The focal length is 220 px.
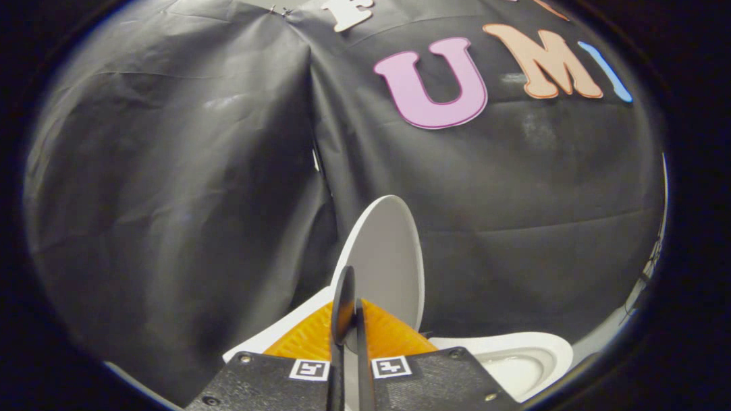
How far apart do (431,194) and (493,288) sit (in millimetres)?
331

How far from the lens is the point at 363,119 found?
61.9 cm

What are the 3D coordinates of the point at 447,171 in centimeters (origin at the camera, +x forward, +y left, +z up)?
(50.0, -20.0, 9.6)

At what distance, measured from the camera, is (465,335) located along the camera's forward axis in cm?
47.8

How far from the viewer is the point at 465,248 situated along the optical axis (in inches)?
19.15

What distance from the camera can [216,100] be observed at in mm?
373

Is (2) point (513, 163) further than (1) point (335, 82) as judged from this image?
No

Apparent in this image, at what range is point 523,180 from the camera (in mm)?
408

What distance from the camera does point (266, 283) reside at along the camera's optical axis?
37.6cm

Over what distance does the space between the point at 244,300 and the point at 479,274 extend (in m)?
0.537

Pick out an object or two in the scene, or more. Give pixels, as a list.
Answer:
- white toilet lid (387, 260)

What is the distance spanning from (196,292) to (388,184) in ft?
1.722

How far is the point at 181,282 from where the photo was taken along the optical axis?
0.793 ft

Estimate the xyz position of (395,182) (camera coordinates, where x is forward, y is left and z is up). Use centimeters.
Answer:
(56.4, -7.8, 6.9)

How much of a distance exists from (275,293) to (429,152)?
51.5 cm

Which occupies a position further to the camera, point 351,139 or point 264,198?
point 351,139

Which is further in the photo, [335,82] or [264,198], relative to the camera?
[335,82]

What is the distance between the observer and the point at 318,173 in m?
0.564
